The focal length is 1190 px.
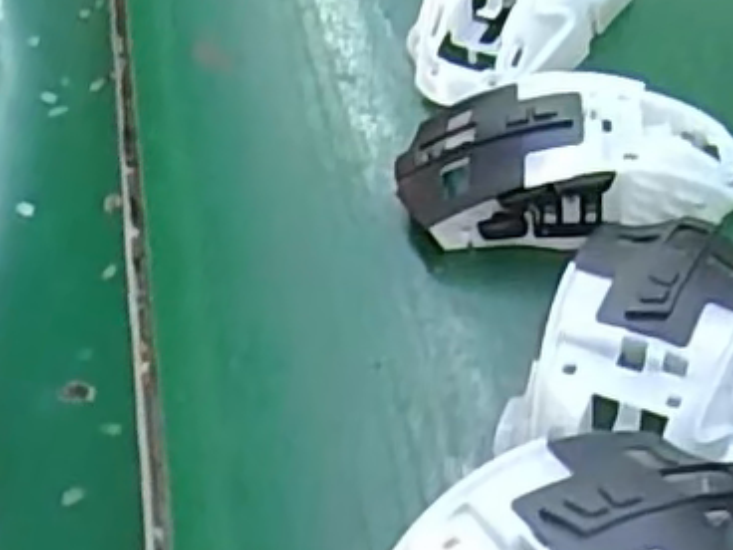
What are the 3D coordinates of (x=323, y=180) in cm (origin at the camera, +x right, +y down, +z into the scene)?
(-1.5, -3.4, 42.9)

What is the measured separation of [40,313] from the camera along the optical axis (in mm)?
396

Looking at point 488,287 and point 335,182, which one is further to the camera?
point 335,182

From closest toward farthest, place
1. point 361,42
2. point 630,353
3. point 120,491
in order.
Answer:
1. point 630,353
2. point 120,491
3. point 361,42

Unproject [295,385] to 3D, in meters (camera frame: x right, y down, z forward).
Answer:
(-0.021, 0.033, 0.368)

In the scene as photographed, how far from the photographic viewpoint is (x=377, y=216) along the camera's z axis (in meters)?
0.413

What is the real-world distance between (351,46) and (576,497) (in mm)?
264

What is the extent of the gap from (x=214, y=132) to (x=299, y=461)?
0.498 feet

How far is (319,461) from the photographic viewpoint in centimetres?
34.6

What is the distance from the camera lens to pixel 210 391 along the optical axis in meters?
0.374

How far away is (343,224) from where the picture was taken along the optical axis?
0.415 m

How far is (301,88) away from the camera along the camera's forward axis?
45.8 cm

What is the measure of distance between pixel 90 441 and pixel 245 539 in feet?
0.202

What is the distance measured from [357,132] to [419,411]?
0.129 m

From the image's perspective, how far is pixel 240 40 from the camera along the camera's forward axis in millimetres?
482

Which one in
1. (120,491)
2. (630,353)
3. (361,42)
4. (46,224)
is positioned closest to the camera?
(630,353)

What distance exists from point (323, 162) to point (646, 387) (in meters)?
0.168

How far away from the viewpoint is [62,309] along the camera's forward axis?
39.7cm

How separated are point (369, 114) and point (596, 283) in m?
0.143

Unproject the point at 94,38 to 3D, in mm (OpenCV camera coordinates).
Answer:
(-112, -97, 495)

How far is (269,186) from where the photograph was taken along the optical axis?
1.415ft

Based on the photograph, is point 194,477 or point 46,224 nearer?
point 194,477
